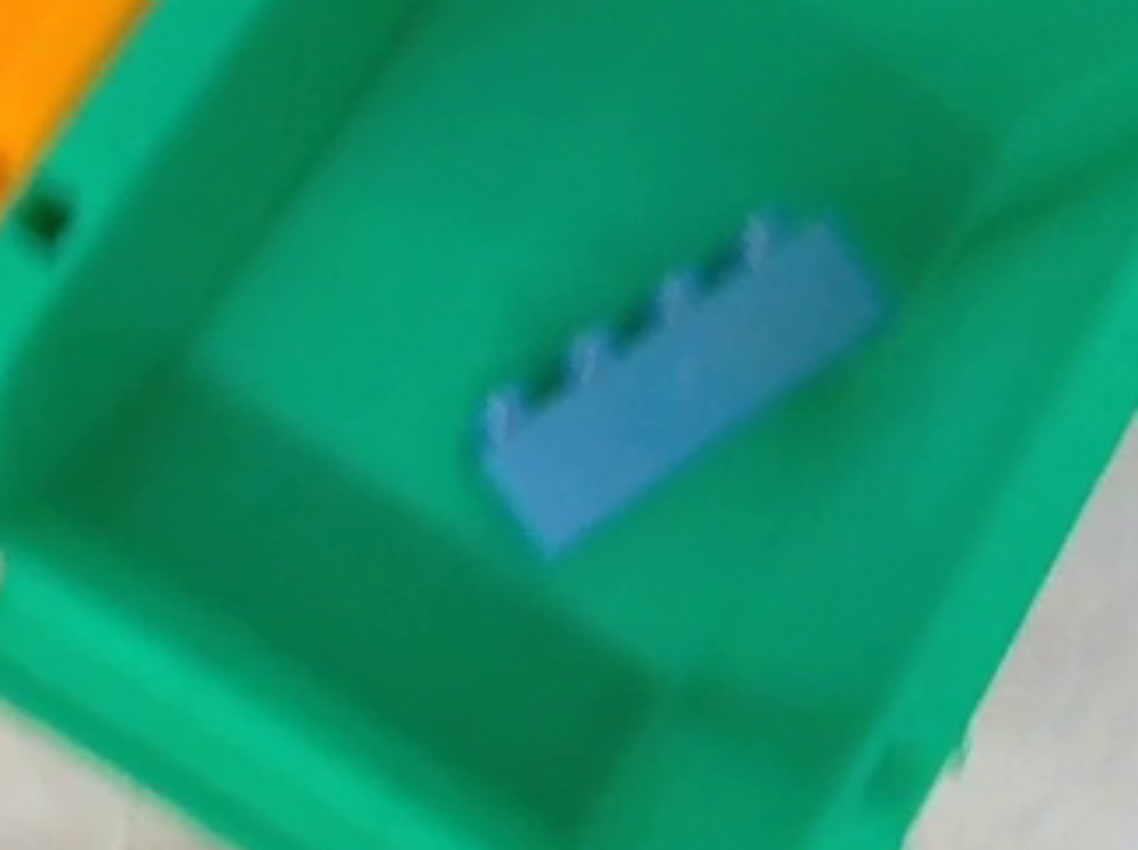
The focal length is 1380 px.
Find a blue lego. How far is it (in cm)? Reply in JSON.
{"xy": [758, 327], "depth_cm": 20.3}
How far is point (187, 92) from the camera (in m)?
0.153
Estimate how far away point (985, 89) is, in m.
0.223
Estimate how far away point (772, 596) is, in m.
0.207
